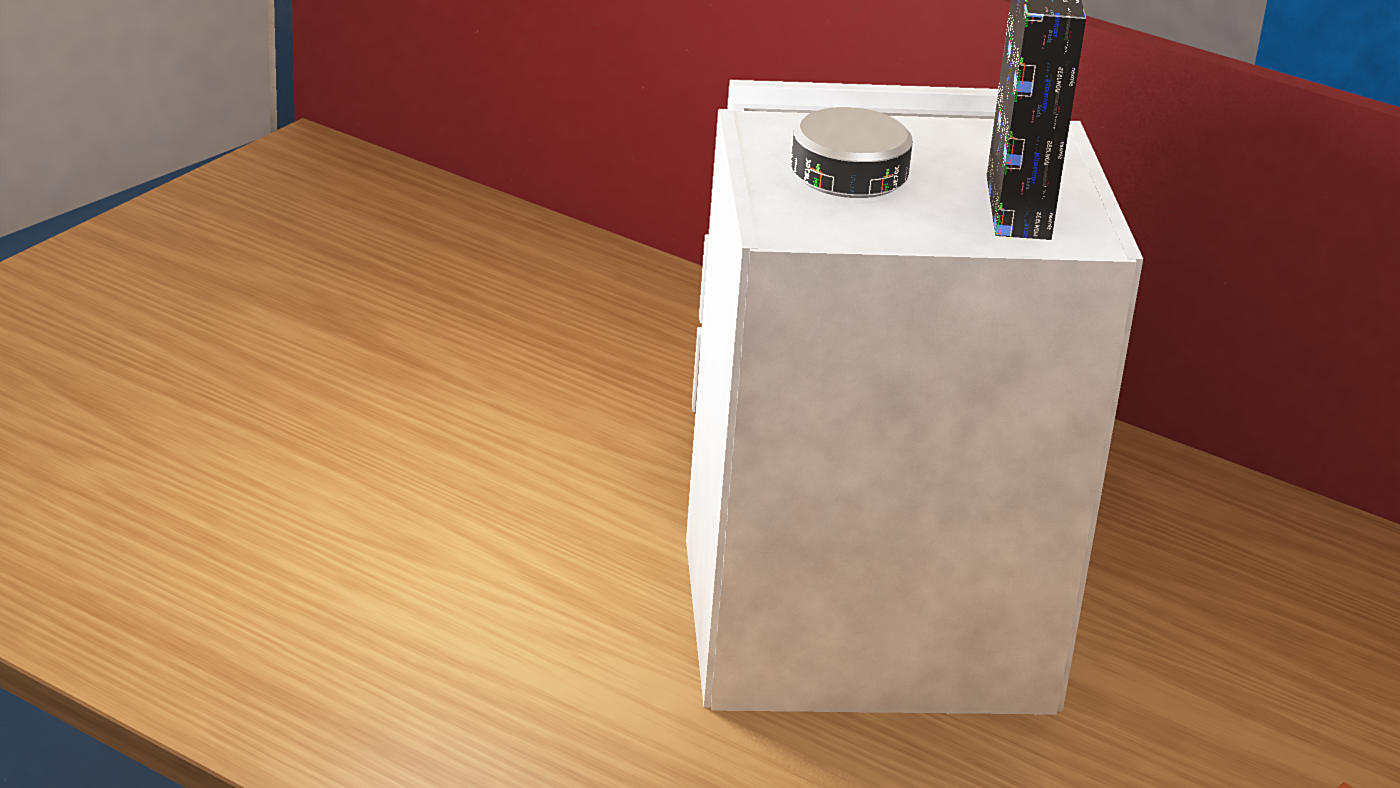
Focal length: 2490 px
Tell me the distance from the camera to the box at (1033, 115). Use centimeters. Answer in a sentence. I'd estimate 167 cm.
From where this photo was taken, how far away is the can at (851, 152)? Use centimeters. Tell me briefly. Estimated at 174 cm.
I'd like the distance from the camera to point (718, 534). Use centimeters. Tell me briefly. Around 180 cm.
